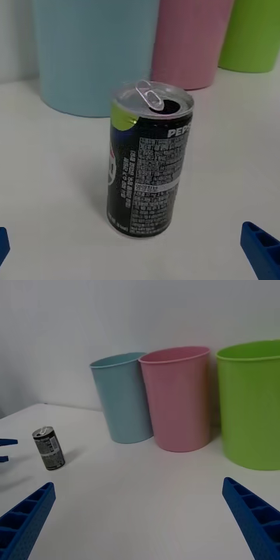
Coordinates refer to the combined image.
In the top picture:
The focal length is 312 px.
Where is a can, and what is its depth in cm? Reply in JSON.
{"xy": [148, 160], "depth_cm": 19.2}
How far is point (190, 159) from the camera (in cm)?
32.3
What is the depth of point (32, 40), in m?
0.456
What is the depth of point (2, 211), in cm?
24.7
